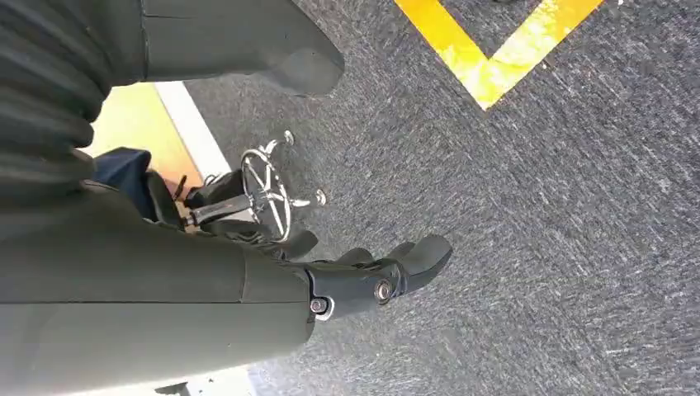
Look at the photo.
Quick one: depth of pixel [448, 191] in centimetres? 72.7 cm
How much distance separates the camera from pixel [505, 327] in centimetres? 72.2 cm
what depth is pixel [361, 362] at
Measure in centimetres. 117.9 cm
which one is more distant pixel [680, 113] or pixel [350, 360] Pixel [350, 360]
